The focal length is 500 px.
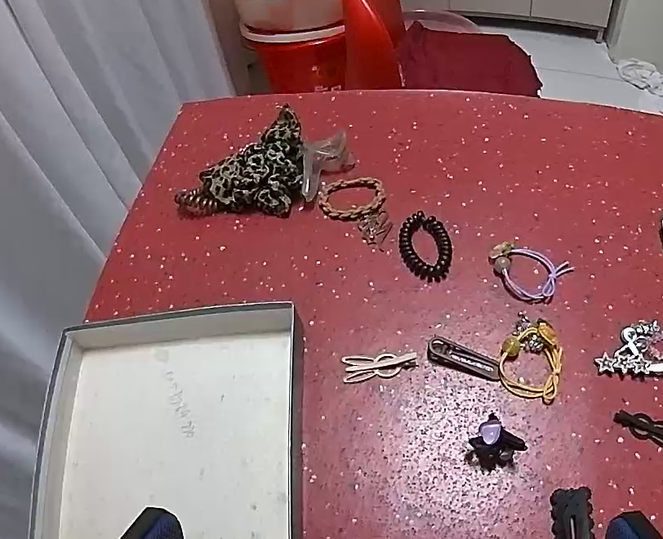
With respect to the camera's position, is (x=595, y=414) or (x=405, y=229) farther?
(x=405, y=229)

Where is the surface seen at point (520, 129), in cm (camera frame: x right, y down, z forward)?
(19.2, -15.4, 49.3)

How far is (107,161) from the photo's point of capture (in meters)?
0.720

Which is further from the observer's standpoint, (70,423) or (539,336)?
(70,423)

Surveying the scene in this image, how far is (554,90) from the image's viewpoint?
1421 millimetres

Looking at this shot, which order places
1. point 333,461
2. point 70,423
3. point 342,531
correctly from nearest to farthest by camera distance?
point 342,531
point 333,461
point 70,423

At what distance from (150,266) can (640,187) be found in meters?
0.473

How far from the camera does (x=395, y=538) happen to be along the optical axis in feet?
0.932

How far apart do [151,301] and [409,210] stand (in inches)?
9.42

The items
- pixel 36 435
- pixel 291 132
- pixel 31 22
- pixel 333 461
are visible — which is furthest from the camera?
pixel 36 435

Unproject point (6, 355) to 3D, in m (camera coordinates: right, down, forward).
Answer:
(-0.410, 0.084, 0.531)

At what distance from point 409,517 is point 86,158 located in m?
0.651

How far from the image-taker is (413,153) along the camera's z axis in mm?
484

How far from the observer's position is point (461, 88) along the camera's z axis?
0.953 m

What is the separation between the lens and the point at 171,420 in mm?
353

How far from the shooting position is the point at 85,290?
0.682m

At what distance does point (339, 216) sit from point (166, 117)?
0.626 m

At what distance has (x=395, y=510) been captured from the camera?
11.60 inches

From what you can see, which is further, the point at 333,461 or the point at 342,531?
the point at 333,461

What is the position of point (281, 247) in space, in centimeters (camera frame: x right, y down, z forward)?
(-4.3, -1.9, 43.6)

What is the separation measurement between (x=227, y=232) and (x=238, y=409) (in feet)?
0.573

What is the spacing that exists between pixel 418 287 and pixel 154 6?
804 millimetres

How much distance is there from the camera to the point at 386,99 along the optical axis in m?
0.546
